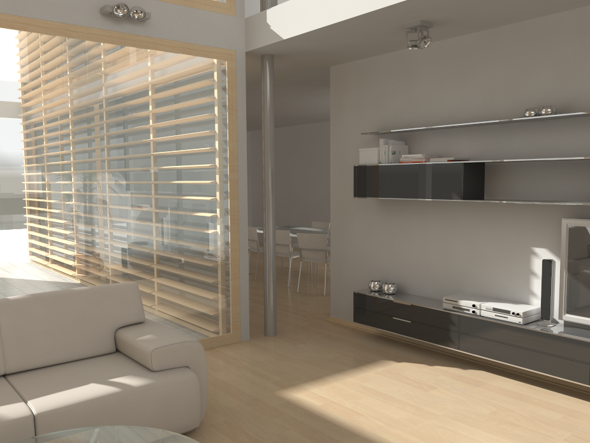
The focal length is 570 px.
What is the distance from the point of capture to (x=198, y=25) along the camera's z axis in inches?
193

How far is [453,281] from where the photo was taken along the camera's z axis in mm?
4888

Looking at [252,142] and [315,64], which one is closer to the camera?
[315,64]

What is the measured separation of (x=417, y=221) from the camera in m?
5.15

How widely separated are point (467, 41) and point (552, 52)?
74 cm

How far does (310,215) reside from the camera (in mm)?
12183

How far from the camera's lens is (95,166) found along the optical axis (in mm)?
4409

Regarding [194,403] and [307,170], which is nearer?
[194,403]

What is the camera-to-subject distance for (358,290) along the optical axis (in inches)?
214

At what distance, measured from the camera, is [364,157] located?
206 inches

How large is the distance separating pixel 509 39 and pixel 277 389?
318cm

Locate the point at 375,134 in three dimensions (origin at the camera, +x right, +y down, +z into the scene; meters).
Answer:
(0.76, -0.82, 5.38)

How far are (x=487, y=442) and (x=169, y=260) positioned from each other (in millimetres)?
2864

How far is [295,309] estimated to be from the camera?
21.8ft

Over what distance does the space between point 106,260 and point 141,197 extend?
0.58 metres

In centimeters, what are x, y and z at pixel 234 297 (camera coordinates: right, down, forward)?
(-57, 71, 528)

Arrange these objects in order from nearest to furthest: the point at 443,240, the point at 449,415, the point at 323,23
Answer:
the point at 449,415
the point at 323,23
the point at 443,240

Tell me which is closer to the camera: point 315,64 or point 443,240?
point 443,240

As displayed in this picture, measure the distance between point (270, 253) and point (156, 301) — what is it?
3.98 feet

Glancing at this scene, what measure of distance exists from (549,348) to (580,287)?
48 centimetres

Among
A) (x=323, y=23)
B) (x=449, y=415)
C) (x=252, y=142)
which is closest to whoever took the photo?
(x=449, y=415)

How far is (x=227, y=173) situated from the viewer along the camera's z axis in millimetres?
5168

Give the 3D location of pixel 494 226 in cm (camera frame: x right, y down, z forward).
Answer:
(160, 4, 456)
